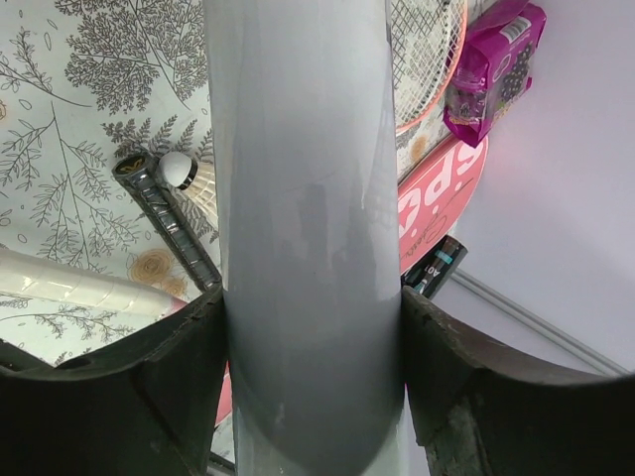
1. is the shuttlecock on the left of the claw?
A: Yes B: No
A: Yes
2. Which way must the shuttlecock move to reach the white tube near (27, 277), left or right?
A: left B: right
A: left
3. To bring the white tube over to the shuttlecock, does the robot need to move it down or up in the image?
A: up B: down
A: up
